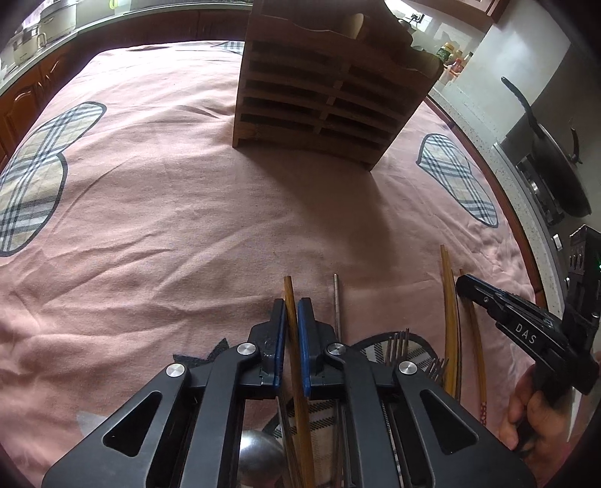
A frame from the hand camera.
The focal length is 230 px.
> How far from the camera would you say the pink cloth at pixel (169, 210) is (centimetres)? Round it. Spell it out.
fourteen centimetres
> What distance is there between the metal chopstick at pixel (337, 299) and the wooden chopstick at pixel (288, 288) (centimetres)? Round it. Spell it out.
three centimetres
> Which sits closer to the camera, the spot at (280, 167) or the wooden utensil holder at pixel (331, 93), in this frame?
the wooden utensil holder at pixel (331, 93)
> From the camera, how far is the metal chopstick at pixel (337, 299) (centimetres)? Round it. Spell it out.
fourteen centimetres
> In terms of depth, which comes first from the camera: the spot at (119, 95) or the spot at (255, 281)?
the spot at (255, 281)
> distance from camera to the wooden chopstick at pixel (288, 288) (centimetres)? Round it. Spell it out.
thirteen centimetres
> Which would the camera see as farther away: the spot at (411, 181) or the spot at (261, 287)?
the spot at (411, 181)
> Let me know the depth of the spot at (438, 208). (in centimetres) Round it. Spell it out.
twenty-three centimetres
